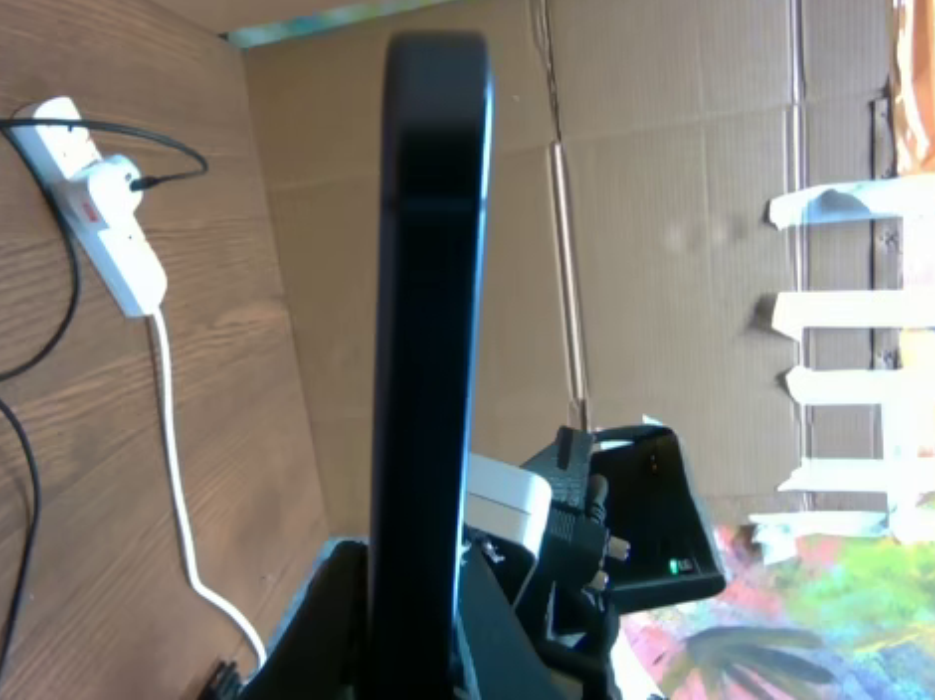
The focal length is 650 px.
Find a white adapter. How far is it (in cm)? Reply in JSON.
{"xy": [86, 181], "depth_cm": 52.7}
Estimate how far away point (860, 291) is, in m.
0.872
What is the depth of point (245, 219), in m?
0.928
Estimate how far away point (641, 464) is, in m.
0.259
